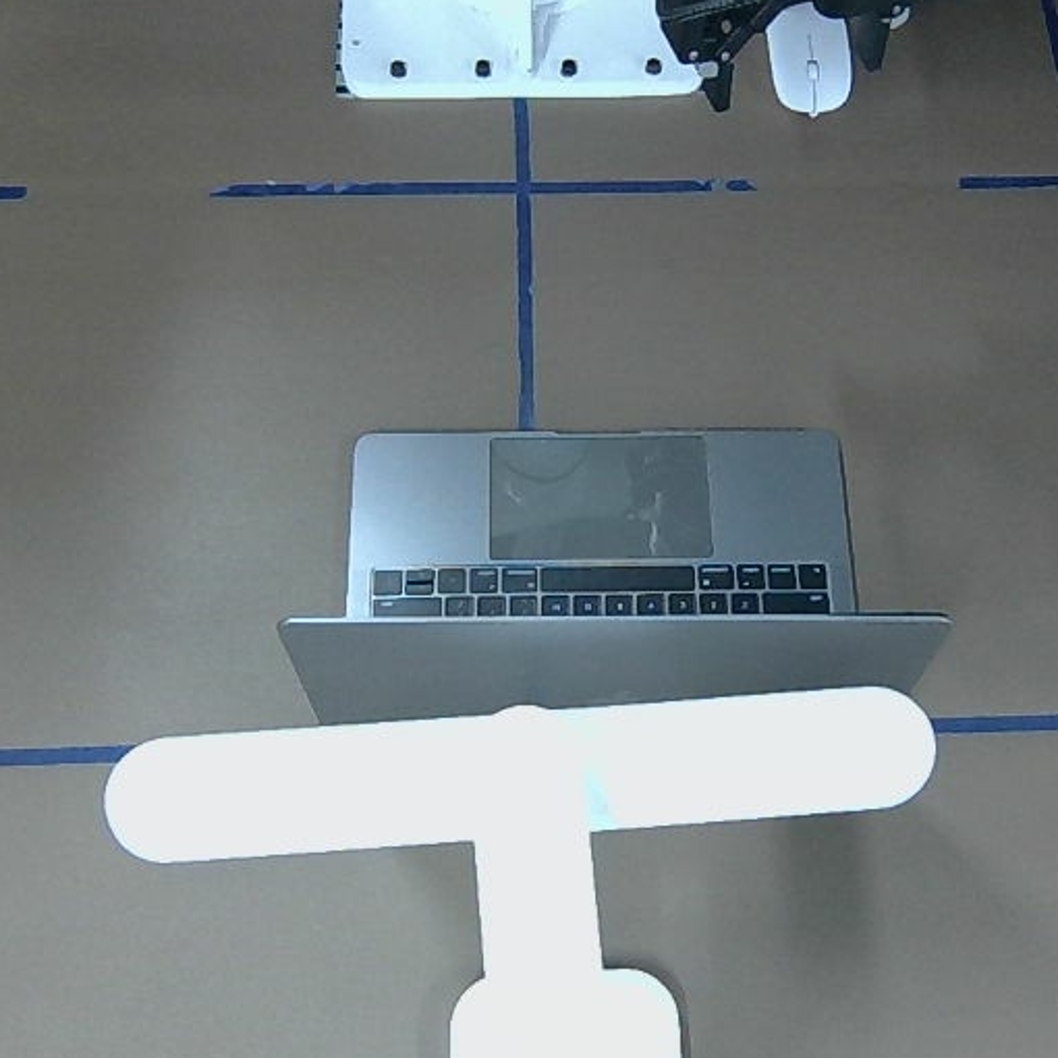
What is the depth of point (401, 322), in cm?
94.9
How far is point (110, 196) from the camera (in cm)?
97.8
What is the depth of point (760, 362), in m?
0.950
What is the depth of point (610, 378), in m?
0.935
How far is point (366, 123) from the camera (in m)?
1.016
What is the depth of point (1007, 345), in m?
0.964
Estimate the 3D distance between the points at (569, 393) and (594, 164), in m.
0.188
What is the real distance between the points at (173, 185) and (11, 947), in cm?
51.3
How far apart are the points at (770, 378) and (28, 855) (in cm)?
53.3
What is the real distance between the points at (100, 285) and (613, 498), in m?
0.375
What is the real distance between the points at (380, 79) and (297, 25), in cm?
9.2
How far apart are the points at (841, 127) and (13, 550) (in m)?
0.631
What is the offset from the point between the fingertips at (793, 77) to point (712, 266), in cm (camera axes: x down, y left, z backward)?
6.2, 3.3, -19.5
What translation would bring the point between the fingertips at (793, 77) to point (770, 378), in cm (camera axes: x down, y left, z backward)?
14.3, -0.3, -15.9
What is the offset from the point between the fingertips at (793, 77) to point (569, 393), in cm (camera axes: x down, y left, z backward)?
15.4, 12.9, -14.8
